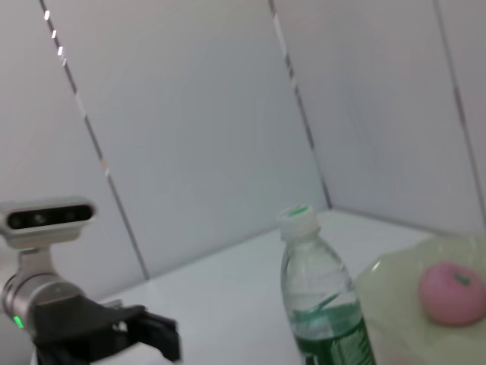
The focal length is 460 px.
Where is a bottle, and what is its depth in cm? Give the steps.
Pixel: (322, 303)
Endpoints: (283, 299), (352, 281)
Size in pixels = √((352 - 283)² + (299 - 281)²) = 71 px
True size ≈ 5.6 cm
Depth = focal length × true size / size in pixels = 460 × 5.6 / 71 = 36.3 cm
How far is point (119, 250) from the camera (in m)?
0.864
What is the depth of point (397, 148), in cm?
70.5
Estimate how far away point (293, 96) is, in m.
0.929
